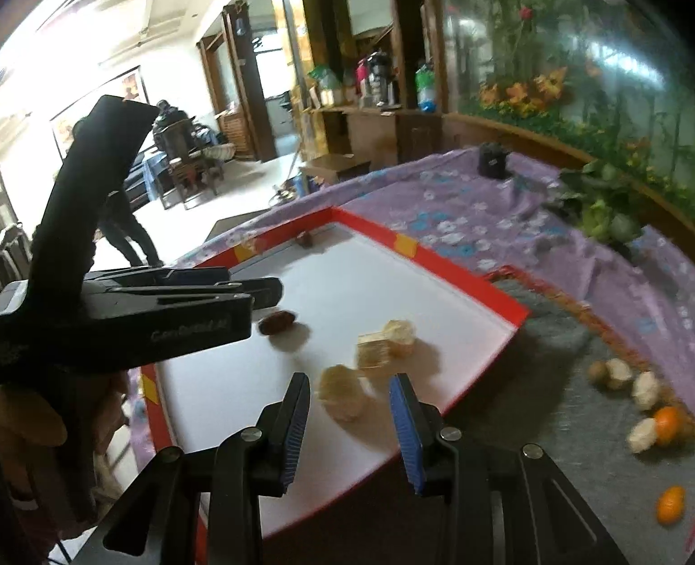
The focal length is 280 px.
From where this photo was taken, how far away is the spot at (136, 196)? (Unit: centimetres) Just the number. 299.4
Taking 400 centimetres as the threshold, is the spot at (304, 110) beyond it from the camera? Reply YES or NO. NO
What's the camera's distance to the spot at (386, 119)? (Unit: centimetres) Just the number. 134.7
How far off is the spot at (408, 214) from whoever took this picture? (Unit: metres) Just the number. 0.363
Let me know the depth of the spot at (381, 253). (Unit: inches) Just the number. 11.6
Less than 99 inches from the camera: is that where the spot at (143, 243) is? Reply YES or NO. YES
